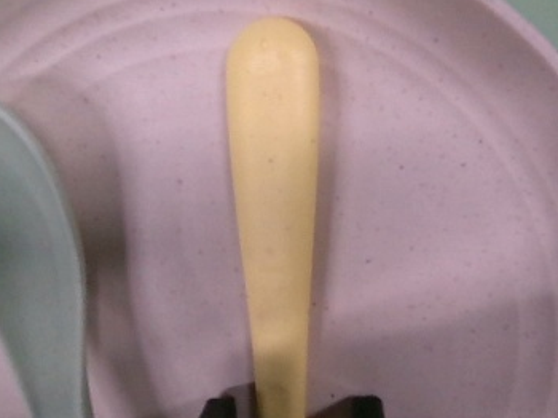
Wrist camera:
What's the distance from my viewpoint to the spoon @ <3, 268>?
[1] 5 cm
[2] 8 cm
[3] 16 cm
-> [3]
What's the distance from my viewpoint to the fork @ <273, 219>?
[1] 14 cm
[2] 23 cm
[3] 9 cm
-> [1]
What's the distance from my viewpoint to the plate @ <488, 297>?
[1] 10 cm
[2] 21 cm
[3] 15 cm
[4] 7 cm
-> [3]
